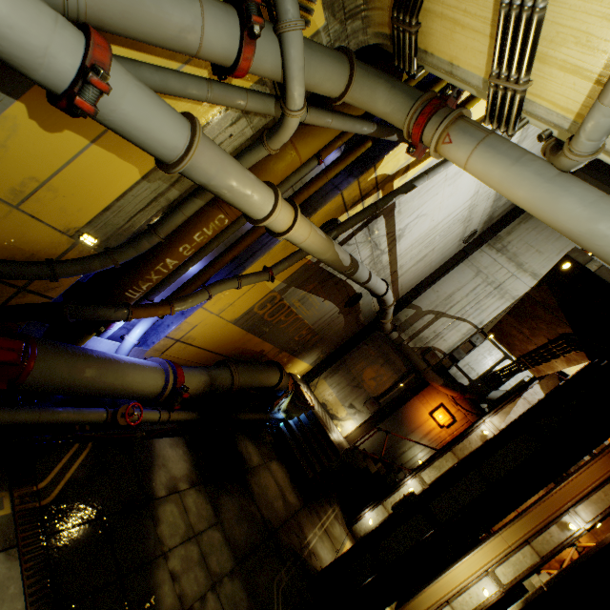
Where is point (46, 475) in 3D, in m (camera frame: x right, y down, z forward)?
(-3.27, 2.15, 3.86)

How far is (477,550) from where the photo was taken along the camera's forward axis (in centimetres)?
923

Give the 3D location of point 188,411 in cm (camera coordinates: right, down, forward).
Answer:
(-260, 237, 680)

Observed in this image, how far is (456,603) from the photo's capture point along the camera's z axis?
360 inches

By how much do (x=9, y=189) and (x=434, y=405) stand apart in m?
14.5

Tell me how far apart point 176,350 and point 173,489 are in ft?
10.3

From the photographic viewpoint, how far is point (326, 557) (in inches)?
320

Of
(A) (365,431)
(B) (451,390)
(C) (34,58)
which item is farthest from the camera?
(A) (365,431)

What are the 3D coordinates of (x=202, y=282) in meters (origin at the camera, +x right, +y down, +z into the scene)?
(-2.14, -0.47, 6.37)

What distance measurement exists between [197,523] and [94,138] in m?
6.05

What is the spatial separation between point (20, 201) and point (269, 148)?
310 cm

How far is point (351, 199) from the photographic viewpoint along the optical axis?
23.4 ft

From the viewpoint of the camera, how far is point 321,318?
1135 centimetres

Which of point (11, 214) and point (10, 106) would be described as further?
point (11, 214)

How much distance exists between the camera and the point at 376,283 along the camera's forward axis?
855 cm

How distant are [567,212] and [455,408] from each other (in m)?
11.9

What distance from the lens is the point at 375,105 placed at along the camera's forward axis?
434 centimetres

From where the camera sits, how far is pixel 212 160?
10.7ft

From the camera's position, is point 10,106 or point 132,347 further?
point 132,347

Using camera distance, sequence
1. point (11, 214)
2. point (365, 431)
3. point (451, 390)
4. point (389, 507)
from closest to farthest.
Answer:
point (11, 214)
point (389, 507)
point (451, 390)
point (365, 431)

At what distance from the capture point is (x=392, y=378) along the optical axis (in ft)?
46.6

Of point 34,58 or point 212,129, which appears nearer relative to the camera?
point 34,58

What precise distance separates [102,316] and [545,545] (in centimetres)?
1305
